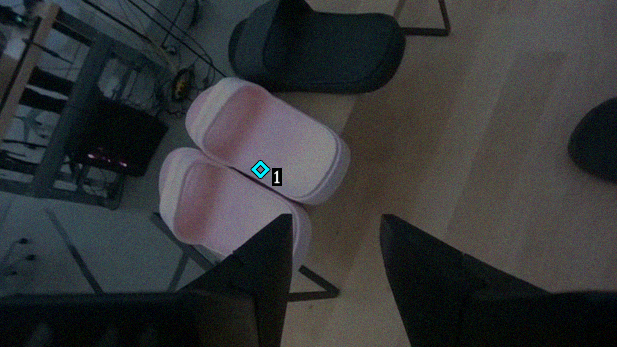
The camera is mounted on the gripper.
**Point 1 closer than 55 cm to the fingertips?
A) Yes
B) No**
A)

